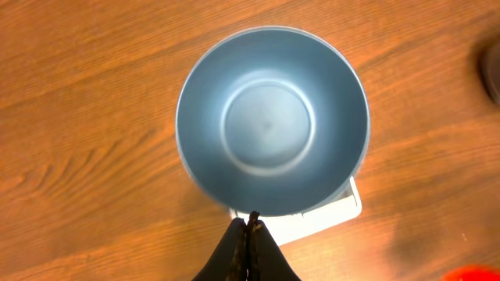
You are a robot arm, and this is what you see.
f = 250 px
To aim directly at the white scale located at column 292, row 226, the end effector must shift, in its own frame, down.
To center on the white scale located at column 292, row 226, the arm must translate right.
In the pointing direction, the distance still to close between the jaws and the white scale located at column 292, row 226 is 16 centimeters.
